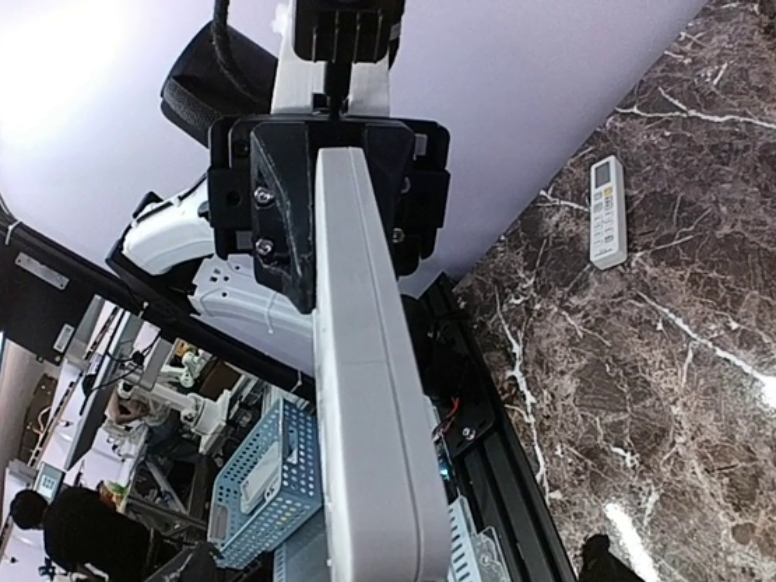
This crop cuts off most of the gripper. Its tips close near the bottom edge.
Question: Is the small white remote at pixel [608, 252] left or right of the robot hand?
Answer: Right, that's it.

Question: How far must the jaws travel forward to reach the level of the small white remote in centimeters?
Answer: 36.7 centimetres along the approach axis.

